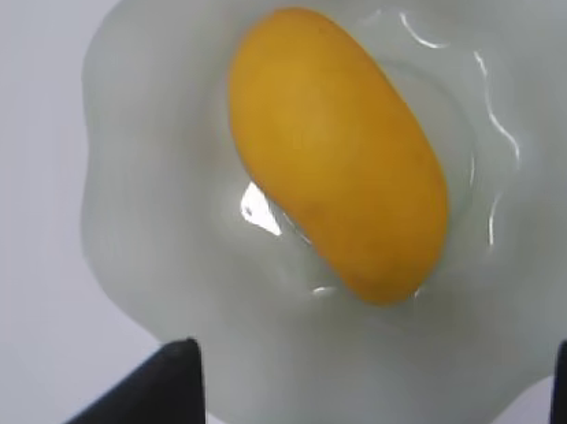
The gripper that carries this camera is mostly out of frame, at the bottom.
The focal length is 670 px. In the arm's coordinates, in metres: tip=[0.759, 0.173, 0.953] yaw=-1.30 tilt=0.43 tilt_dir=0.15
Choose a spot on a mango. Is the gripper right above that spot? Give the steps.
Mango: at (329, 138)
Spot straight below the gripper: (347, 318)
Gap right in the image ~ -0.009 m
Gap up in the image ~ 0.068 m
Image right, in the arm's axes = (cos(yaw), sin(yaw)) = (cos(-1.30), sin(-1.30)) = (0.267, -0.964)
Image up, in the arm's axes = (-sin(yaw), cos(yaw)) = (0.964, 0.267)
Move = gap right * image right + gap up * image up = -0.009 * (0.267, -0.964) + 0.068 * (0.964, 0.267) = (0.063, 0.027) m
Goal = tip + move = (0.759, 0.173) + (0.063, 0.027) = (0.822, 0.200) m
Distance to move = sqrt(0.063**2 + 0.027**2) = 0.069 m
Lined up (within 0.02 m)? 0.069 >= 0.02, so no
